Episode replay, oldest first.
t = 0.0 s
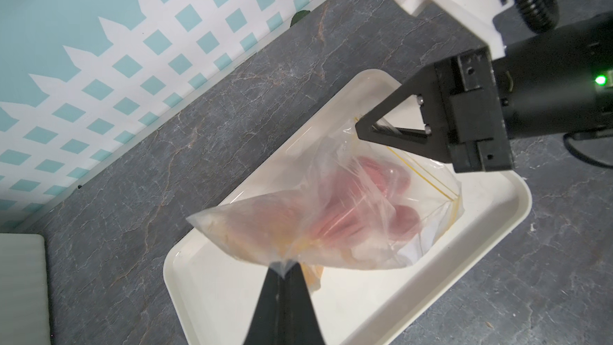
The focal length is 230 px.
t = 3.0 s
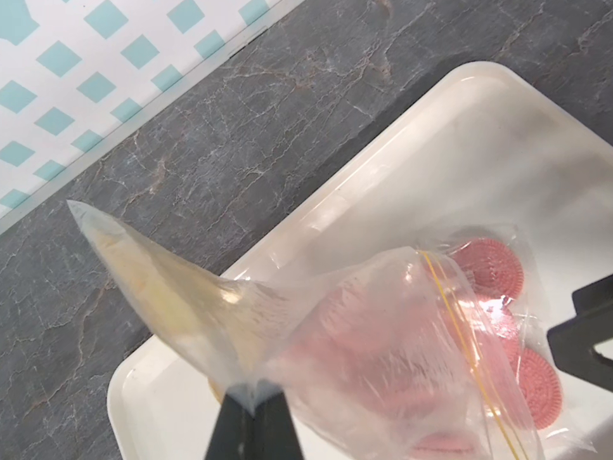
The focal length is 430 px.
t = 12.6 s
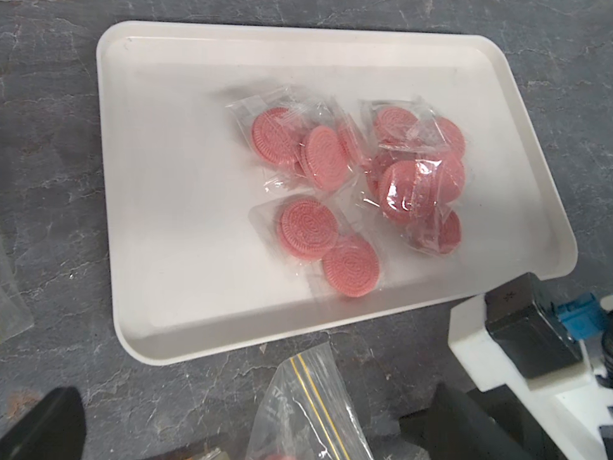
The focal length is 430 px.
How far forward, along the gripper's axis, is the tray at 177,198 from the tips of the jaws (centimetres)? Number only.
20.1

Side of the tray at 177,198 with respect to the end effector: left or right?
left

